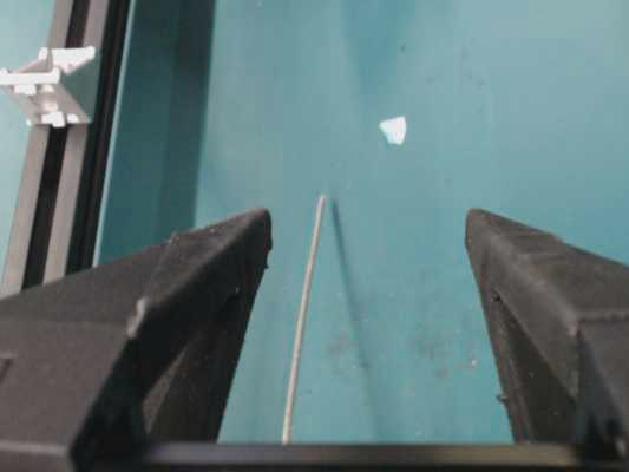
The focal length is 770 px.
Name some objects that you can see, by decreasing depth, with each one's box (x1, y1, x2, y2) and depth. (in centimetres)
- white paper scrap: [379, 116, 407, 145], 29.4 cm
- silver metal bracket: [0, 46, 99, 127], 23.4 cm

